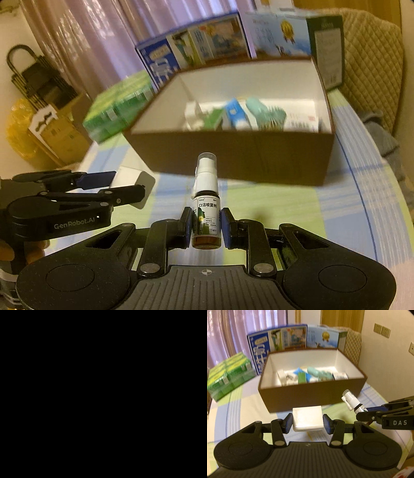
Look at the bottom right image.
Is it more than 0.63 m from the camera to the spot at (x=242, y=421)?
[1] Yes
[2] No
[2] No
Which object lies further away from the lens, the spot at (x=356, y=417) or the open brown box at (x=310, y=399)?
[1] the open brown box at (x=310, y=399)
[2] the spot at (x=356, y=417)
[1] the open brown box at (x=310, y=399)
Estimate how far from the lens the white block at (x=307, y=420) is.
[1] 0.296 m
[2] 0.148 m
[2] 0.148 m
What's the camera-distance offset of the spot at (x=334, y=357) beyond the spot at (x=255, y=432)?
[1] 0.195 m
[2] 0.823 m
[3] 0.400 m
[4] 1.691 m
[3] 0.400 m
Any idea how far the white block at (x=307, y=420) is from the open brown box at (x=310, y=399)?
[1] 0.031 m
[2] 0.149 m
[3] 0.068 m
[2] 0.149 m
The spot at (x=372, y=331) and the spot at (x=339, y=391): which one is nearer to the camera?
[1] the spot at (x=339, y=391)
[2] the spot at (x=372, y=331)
[1] the spot at (x=339, y=391)
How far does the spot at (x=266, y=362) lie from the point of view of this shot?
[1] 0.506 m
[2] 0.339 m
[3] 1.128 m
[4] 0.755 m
[2] 0.339 m
